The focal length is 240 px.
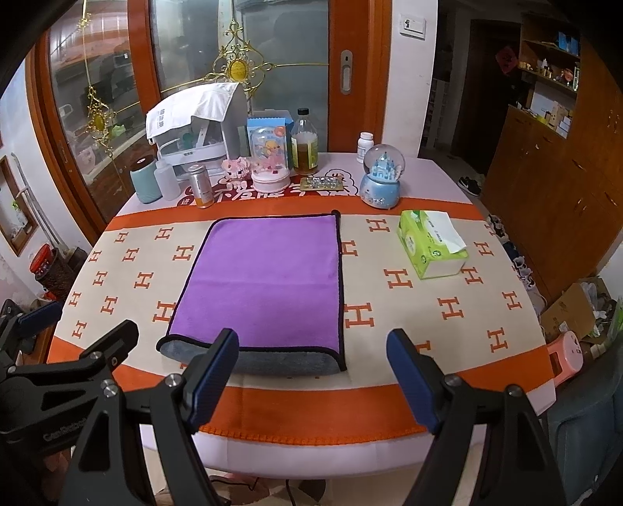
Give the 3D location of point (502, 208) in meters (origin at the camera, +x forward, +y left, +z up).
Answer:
(1.601, -1.710, 0.537)

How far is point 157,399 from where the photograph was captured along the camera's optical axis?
6.4cm

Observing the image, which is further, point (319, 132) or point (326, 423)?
point (319, 132)

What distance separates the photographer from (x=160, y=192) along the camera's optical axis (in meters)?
0.62

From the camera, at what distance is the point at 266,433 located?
25.8cm

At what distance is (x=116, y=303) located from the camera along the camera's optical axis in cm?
38.2

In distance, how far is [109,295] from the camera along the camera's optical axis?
1.294ft

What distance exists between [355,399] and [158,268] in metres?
0.46

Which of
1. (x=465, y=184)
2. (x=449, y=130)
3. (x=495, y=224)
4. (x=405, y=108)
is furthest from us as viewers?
(x=449, y=130)

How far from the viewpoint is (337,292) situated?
0.40m

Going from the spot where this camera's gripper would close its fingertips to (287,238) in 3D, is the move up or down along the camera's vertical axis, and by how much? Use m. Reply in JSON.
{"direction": "up", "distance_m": 0.097}

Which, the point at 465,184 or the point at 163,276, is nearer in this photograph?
the point at 163,276

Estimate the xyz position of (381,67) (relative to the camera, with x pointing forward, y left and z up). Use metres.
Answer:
(0.537, -0.218, 0.638)

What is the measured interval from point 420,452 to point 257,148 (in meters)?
0.73

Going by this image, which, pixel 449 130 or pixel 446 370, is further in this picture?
pixel 449 130

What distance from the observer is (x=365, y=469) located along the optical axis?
222 mm

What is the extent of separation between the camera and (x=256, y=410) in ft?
0.92

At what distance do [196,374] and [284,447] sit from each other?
0.25 metres

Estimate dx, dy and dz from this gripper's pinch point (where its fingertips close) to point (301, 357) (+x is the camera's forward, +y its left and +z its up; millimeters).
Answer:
(184, 17, -87)

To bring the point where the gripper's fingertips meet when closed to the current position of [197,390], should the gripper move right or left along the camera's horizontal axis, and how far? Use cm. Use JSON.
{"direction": "left", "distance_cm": 4.5}

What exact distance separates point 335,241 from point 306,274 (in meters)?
0.10

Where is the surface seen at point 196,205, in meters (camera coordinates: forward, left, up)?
(0.576, 0.314, 0.168)

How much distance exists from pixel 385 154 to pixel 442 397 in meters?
0.53

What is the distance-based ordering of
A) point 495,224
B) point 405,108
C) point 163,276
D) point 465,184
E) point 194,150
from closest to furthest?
point 163,276, point 194,150, point 405,108, point 495,224, point 465,184

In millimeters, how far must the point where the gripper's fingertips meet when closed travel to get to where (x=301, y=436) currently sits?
226

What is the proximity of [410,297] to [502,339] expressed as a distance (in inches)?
8.26

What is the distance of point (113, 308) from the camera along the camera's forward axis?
373mm
